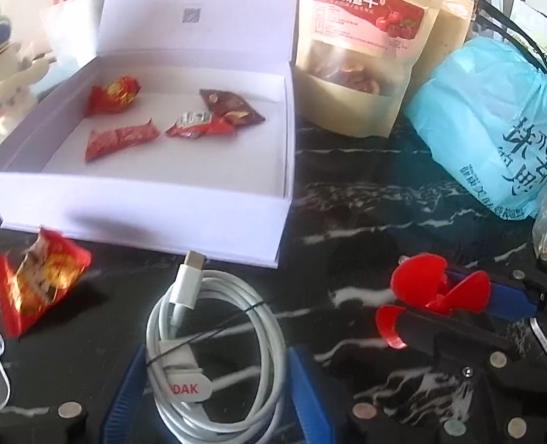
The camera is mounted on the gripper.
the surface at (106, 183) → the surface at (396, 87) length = 29.9 centimetres
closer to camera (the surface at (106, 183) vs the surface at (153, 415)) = The surface at (153, 415)
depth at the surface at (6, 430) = 4.9 centimetres
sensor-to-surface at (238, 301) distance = 13.0 centimetres
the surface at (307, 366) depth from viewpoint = 10.0 centimetres
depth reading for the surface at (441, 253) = 25.0 centimetres
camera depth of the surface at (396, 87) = 31.0 centimetres
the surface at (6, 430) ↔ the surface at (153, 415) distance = 10.0 centimetres
